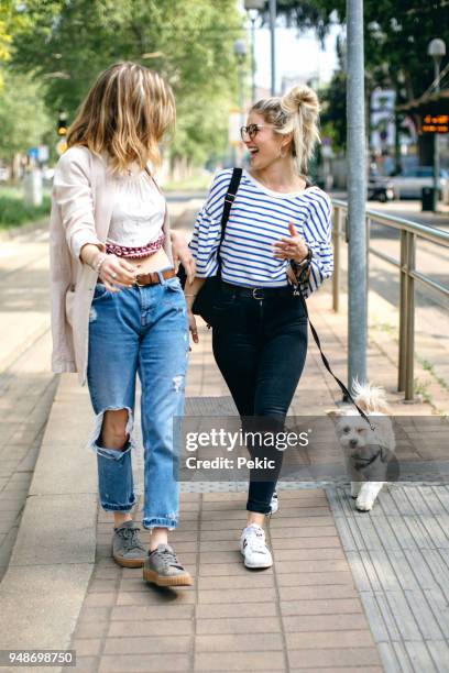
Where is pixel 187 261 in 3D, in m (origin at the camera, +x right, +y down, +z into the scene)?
(-0.14, -0.28, 4.34)

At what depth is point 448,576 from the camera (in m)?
4.19

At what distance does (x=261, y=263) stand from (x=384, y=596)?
1306 millimetres

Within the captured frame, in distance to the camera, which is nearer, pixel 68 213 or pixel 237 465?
pixel 68 213

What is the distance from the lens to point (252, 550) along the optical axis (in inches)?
170

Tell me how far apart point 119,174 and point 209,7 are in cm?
4207

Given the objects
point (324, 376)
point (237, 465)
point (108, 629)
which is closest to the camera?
point (108, 629)

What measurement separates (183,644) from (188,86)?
4781 centimetres

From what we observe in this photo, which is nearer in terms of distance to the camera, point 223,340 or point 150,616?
point 150,616

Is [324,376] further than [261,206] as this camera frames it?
Yes

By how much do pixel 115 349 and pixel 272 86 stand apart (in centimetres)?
1715

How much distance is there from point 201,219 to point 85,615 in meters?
1.56

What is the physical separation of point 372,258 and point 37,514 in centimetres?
482

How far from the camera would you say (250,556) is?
4.30 metres

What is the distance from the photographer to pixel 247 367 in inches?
181

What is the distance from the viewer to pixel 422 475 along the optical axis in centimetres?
554

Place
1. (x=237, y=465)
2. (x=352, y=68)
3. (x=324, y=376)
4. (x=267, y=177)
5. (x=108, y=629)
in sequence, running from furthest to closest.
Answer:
(x=324, y=376) → (x=352, y=68) → (x=237, y=465) → (x=267, y=177) → (x=108, y=629)

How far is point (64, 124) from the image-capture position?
3234 cm

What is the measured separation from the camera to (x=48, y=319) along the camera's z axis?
1262 cm

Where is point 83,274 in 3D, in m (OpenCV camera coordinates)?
(-0.49, -0.22, 4.12)

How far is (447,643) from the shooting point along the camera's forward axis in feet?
11.8

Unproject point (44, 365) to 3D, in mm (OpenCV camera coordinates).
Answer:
(-1487, 241, 9742)

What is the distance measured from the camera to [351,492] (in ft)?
17.1
